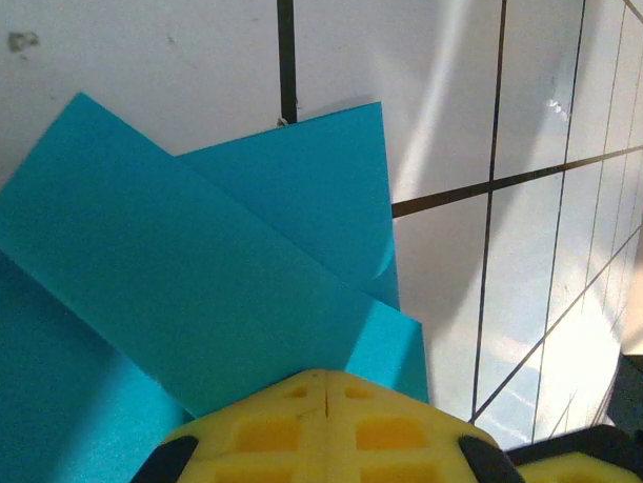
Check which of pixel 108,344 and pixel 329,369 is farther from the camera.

pixel 329,369

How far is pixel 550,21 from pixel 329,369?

174 millimetres

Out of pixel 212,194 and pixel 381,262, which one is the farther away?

pixel 381,262

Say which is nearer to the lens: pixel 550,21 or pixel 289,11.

pixel 289,11

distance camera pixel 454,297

146 millimetres

